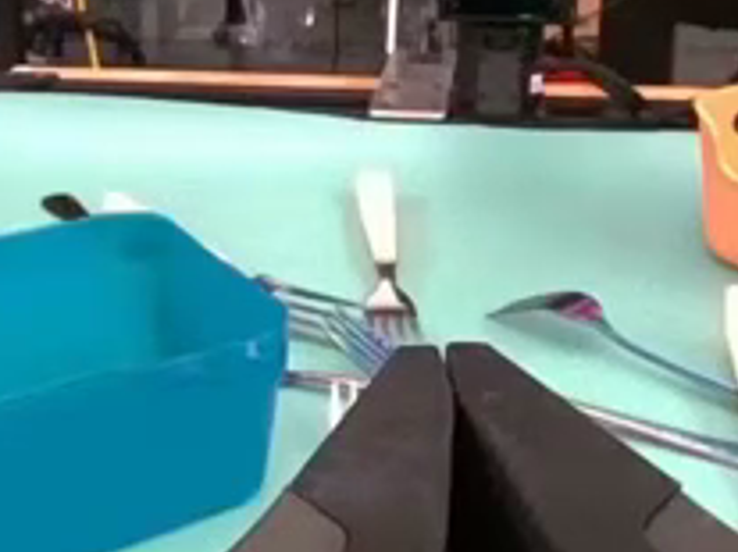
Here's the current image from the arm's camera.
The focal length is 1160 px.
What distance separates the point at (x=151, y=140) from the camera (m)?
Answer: 0.748 meters
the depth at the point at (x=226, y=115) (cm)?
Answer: 79.3 centimeters
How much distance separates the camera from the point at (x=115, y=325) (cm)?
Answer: 47.0 centimeters
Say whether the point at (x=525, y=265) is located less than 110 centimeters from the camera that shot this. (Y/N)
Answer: Y
